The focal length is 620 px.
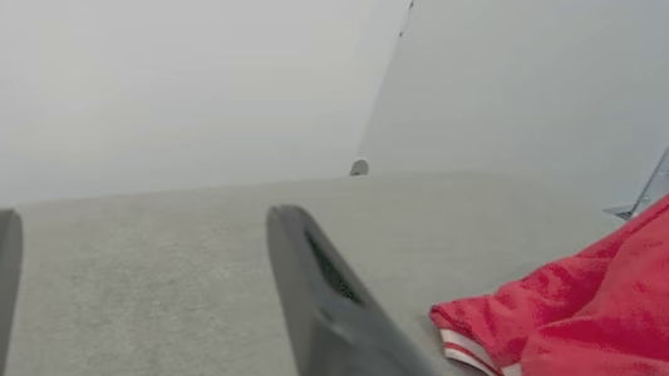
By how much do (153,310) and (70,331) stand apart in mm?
45

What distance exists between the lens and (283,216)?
100 millimetres

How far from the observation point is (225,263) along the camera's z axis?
0.36 m

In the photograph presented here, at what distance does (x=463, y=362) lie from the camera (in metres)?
0.34

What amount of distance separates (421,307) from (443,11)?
0.50 m

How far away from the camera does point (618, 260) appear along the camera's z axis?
13.57 inches

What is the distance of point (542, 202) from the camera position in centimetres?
62.5

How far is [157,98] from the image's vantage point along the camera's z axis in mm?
564

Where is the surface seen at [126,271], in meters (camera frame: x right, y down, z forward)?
(-0.109, 0.046, 0.323)

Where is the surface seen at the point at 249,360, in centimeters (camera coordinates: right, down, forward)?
(-3.9, 7.9, 29.3)

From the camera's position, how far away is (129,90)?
53.9 cm

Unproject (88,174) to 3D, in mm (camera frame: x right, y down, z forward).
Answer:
(-226, -11, 551)

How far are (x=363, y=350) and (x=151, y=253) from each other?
11.30 inches

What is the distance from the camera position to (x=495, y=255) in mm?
481

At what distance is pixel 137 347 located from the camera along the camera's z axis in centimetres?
27.6
